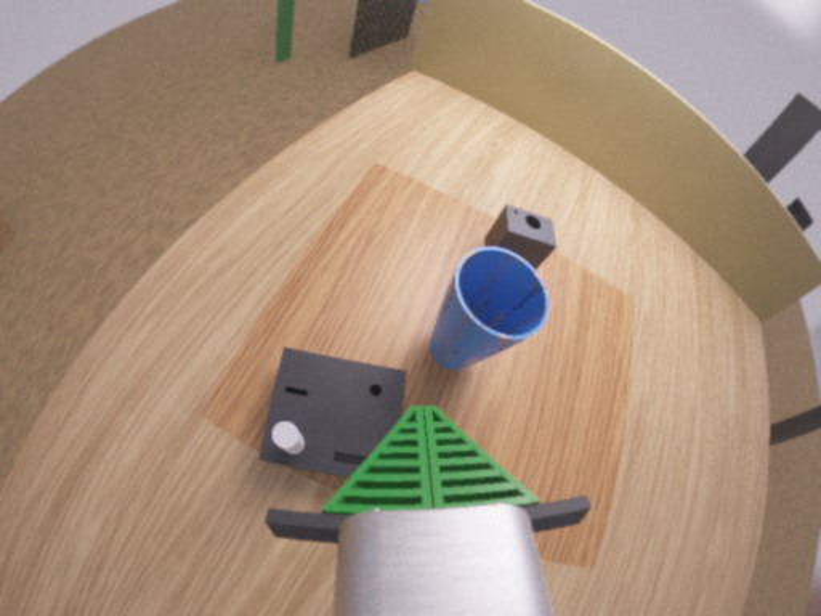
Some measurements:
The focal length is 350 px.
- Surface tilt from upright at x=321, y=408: 90°
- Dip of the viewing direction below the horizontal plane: 60°
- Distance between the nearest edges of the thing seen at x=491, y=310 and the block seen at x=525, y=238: 8.2 cm
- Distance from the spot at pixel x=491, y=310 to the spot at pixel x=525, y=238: 9.8 cm
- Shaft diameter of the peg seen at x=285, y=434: 1.6 cm
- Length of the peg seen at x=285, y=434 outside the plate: 6.0 cm
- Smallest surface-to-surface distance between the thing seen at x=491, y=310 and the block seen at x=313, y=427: 3.6 cm
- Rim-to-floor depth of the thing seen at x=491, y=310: 11.0 cm
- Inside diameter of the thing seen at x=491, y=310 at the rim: 7.2 cm
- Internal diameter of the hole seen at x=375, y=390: 1.0 cm
